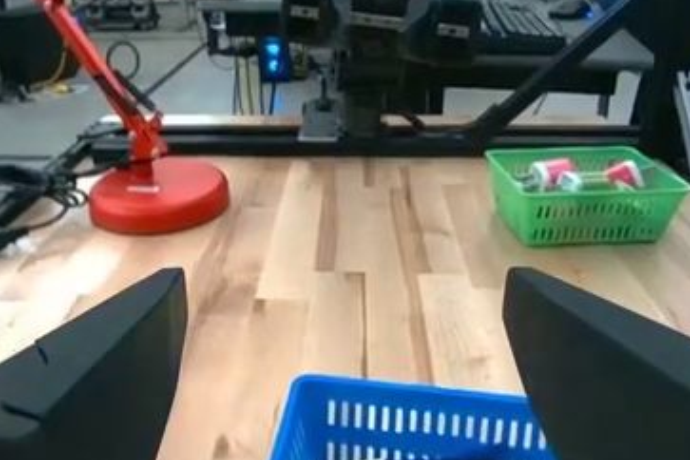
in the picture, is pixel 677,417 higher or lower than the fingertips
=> lower
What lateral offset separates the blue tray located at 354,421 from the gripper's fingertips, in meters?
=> right by 0.020 meters
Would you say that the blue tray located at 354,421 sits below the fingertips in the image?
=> yes
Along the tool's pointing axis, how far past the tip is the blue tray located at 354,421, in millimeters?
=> 160 millimeters
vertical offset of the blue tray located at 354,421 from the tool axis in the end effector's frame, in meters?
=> down by 0.169 meters
